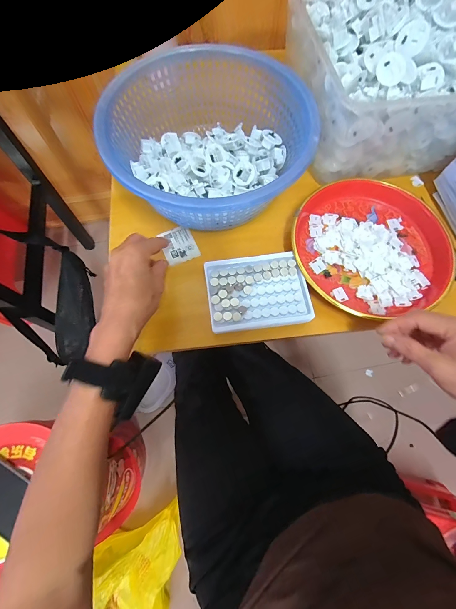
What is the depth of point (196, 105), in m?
0.337
